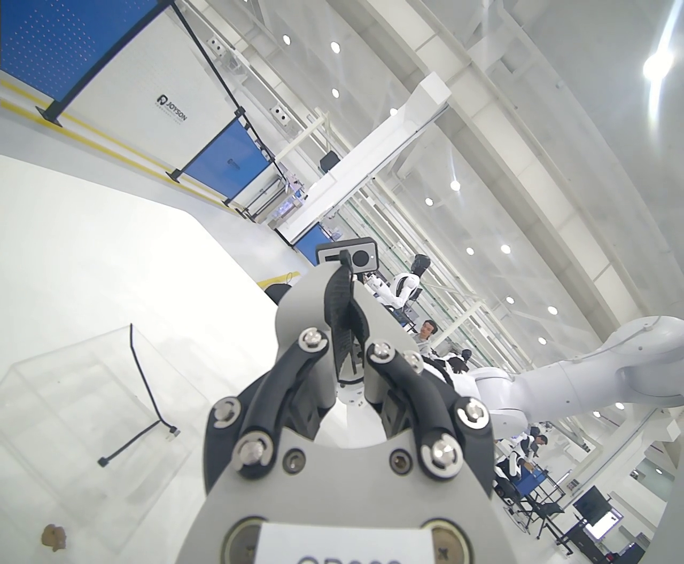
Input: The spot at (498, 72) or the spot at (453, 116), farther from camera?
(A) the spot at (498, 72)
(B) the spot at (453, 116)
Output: B
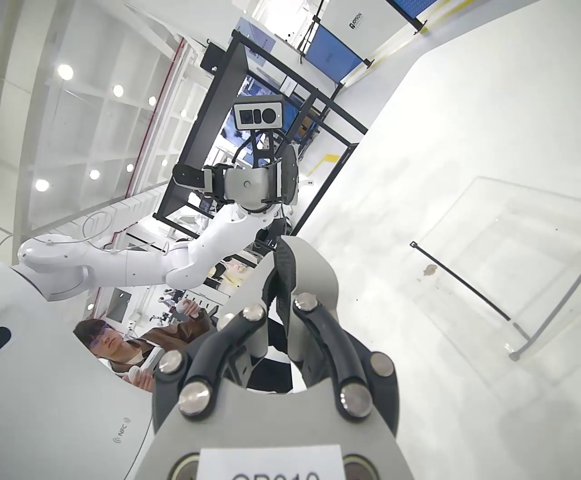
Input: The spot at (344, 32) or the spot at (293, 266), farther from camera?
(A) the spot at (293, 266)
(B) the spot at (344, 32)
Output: B
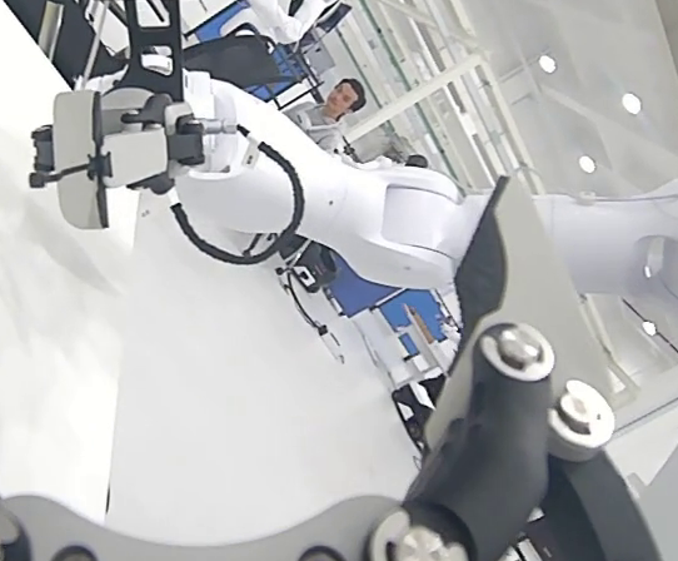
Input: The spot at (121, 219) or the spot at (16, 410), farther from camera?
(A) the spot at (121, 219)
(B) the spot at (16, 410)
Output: A
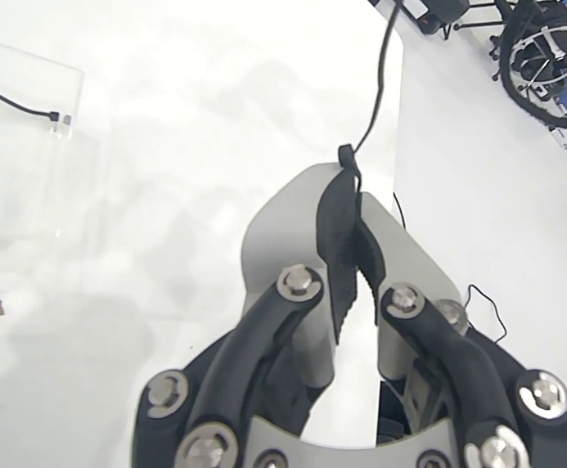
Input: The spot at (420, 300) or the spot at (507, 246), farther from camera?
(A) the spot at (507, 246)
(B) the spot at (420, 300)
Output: A
